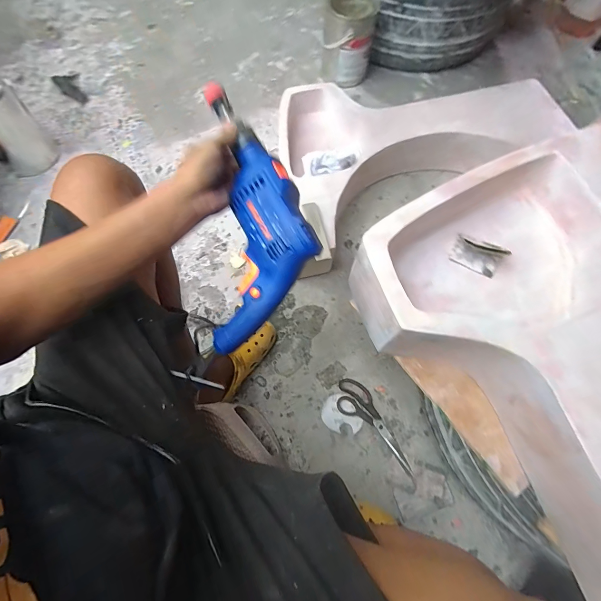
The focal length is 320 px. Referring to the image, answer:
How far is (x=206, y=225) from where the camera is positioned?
2.990ft

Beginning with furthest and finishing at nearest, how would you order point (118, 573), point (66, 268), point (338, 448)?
point (338, 448) > point (66, 268) > point (118, 573)

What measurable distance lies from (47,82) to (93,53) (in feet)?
0.77

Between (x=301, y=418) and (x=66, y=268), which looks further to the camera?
(x=301, y=418)

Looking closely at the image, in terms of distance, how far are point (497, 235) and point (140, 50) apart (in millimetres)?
1471

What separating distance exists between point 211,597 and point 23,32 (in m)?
2.08

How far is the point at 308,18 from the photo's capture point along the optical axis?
4.275 feet

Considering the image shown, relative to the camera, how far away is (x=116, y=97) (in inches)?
44.51

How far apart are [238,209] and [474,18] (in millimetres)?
1177

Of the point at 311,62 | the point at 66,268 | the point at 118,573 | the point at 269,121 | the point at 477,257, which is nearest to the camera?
the point at 118,573

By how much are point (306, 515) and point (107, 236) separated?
36.9 cm

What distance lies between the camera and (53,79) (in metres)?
1.14

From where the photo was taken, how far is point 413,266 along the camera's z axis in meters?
0.50

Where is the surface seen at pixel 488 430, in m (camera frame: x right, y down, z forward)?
(0.271, 0.188, 0.463)

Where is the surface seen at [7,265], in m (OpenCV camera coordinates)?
(-0.283, -0.034, 0.308)

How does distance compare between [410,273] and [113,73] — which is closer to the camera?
[410,273]

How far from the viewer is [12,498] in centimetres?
22.8

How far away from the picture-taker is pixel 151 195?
0.35 metres

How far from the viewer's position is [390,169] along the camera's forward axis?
963 mm

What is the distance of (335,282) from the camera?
0.84m

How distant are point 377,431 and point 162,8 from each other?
178.3cm

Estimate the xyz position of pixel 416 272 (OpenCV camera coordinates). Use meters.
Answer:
(0.182, -0.044, 0.501)

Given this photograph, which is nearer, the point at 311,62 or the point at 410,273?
the point at 410,273
